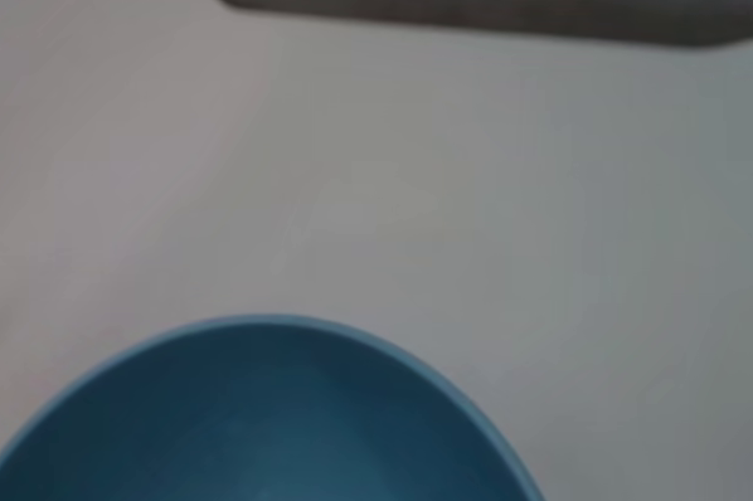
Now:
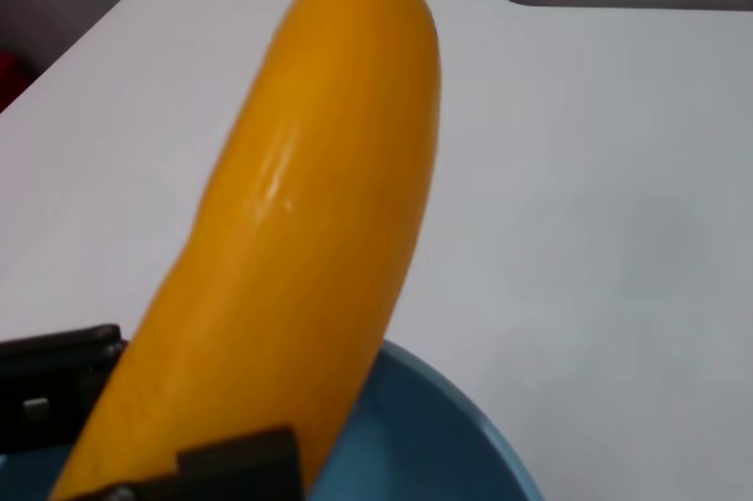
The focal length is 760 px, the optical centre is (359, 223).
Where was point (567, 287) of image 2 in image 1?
[221, 261]
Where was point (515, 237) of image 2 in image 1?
[187, 219]
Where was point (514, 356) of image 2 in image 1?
[163, 321]
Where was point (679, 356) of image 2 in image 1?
[296, 314]
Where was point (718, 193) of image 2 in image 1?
[354, 184]
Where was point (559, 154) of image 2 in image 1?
[239, 149]
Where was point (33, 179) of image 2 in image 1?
out of view
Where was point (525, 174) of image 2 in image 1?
[207, 166]
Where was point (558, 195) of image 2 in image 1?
[230, 184]
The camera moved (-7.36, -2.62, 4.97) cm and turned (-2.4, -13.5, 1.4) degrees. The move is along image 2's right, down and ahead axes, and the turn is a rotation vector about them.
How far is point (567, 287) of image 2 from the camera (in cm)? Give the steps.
In image 1: (221, 261)
Lens distortion: small
Corrected for the turn = (221, 261) rotated by (2.4, 13.5, -1.4) degrees = (402, 230)
Parallax in x = 402 - 567 = -165 px
Pixels from centre = 402 - 359 = 43 px
Depth = (focal length * move right - pixels from centre * move ahead) / parallax = (760 * (-7.36) - 43 * 4.97) / (-165) = (-5593.6 - 213.71) / (-165) = -5807.31 / (-165) = 35.2 cm
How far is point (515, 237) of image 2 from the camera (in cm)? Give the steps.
In image 1: (187, 219)
Lens distortion: small
Corrected for the turn = (187, 219) rotated by (2.4, 13.5, -1.4) degrees = (368, 189)
Parallax in x = 368 - 515 = -147 px
Pixels from centre = 368 - 359 = 9 px
Depth = (focal length * move right - pixels from centre * move ahead) / parallax = (760 * (-7.36) - 9 * 4.97) / (-147) = (-5593.6 - 44.73) / (-147) = -5638.33 / (-147) = 38.4 cm
